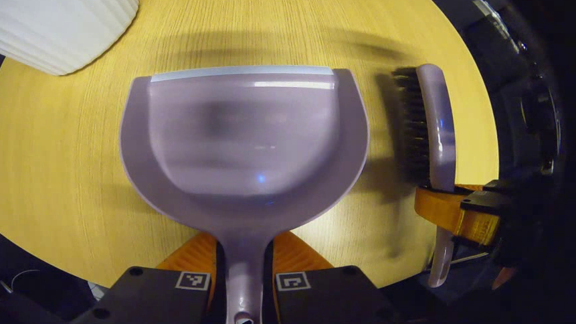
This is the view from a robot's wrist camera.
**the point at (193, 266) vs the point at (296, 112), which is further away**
The point at (296, 112) is more distant.

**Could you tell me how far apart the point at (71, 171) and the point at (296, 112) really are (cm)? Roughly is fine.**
Just about 20 cm.

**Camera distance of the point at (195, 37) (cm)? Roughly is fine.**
Around 13 cm.

